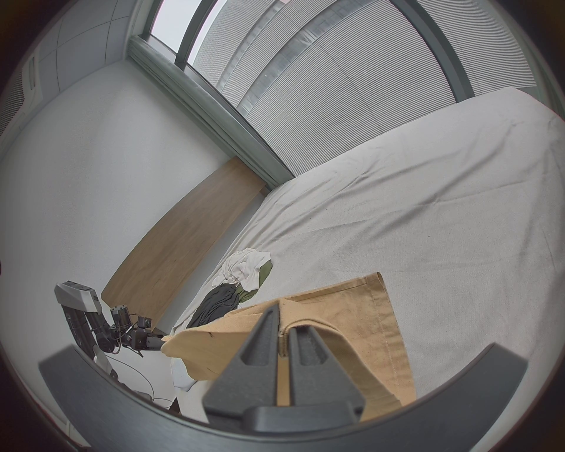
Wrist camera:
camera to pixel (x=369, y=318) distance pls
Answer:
7.7 in
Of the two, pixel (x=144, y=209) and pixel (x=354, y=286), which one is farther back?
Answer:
pixel (x=144, y=209)
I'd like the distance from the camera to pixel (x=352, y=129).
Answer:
33.2 in
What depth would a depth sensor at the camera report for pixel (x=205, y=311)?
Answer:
20.0 in
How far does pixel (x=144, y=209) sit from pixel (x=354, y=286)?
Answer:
48.2 in
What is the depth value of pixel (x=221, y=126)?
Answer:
41.8 in
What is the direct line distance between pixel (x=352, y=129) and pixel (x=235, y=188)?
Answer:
38.6 in
